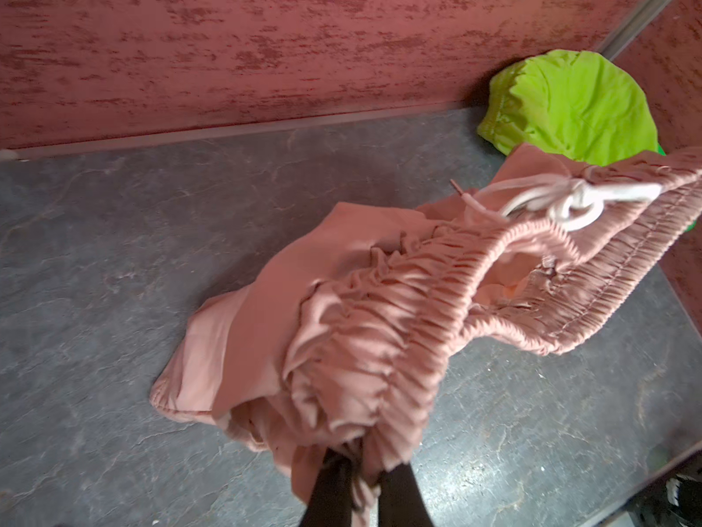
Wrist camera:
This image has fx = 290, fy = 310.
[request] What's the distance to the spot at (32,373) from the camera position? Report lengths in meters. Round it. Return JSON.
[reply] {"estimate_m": 0.38}
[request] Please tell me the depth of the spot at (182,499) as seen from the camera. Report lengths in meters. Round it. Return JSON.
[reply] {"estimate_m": 0.36}
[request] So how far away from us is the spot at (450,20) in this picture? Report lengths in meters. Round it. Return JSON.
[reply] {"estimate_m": 0.49}
